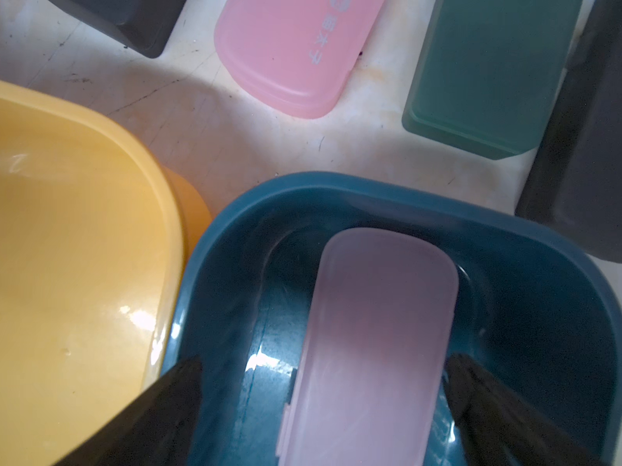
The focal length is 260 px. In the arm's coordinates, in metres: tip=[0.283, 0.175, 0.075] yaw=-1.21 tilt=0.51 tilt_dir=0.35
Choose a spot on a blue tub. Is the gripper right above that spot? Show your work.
Blue tub: pixel (551, 306)
Spot straight below the gripper: (328, 338)
Gap right in the picture ≈ 0.101 m
Gap up in the picture ≈ 0.021 m
Picture right, in the arm's axes = (cos(yaw), sin(yaw)) = (cos(-1.21), sin(-1.21)) = (0.353, -0.936)
Picture up, in the arm's axes = (-sin(yaw), cos(yaw)) = (0.936, 0.353)
Move = gap right × picture right + gap up × picture up = 0.101 × (0.353, -0.936) + 0.021 × (0.936, 0.353) = (0.055, -0.087) m
Goal = tip + move = (0.283, 0.175) + (0.055, -0.087) = (0.338, 0.088) m
Length of the move = √(0.055² + (-0.087)²) = 0.103 m
Lined up (within 0.02 m)? 0.103 ≥ 0.02, so no
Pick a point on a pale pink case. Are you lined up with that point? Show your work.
Pale pink case: pixel (381, 306)
Spot straight below the gripper: (328, 338)
Gap right in the picture ≈ 0.028 m
Gap up in the picture ≈ 0.016 m
Picture right, in the arm's axes = (cos(yaw), sin(yaw)) = (cos(-1.21), sin(-1.21)) = (0.353, -0.936)
Picture up, in the arm's axes = (-sin(yaw), cos(yaw)) = (0.936, 0.353)
Move = gap right × picture right + gap up × picture up = 0.028 × (0.353, -0.936) + 0.016 × (0.936, 0.353) = (0.025, -0.021) m
Goal = tip + move = (0.283, 0.175) + (0.025, -0.021) = (0.308, 0.154) m
Length of the move = √(0.025² + (-0.021)²) = 0.033 m
Lined up (within 0.02 m)? 0.033 ≥ 0.02, so no
